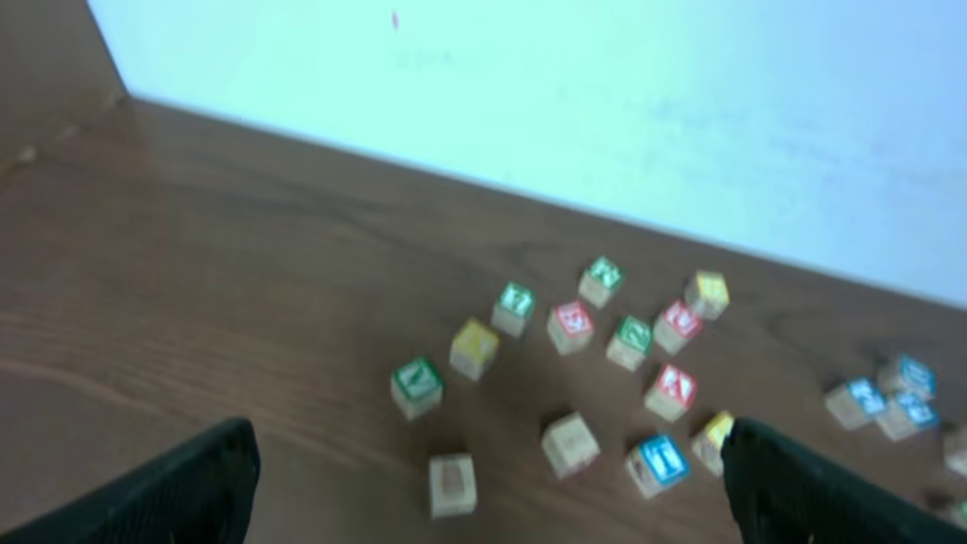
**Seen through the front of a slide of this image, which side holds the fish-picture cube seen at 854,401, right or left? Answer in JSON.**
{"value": "right"}

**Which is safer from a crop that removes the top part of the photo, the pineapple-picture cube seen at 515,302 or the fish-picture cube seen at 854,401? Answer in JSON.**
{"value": "the fish-picture cube"}

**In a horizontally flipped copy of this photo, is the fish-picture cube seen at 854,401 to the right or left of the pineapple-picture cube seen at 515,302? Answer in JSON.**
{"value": "left"}

